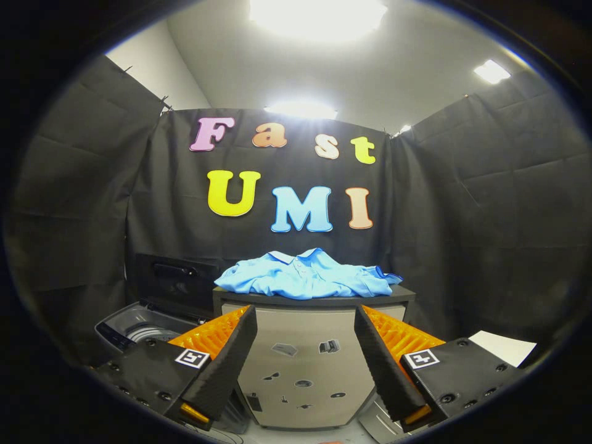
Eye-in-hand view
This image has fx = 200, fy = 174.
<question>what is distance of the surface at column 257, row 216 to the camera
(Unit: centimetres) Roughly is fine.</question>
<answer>Somewhere near 116 cm.</answer>
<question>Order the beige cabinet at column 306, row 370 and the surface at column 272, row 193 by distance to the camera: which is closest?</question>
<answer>The nearer one is the beige cabinet at column 306, row 370.</answer>
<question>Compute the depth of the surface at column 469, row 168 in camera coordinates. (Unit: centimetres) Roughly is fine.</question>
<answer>Looks like 74 cm.</answer>
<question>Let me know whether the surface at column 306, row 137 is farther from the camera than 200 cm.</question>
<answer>No</answer>
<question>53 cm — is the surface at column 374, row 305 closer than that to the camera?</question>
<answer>Yes</answer>
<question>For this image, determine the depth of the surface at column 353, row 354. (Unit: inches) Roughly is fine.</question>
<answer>It's about 13 in away.</answer>
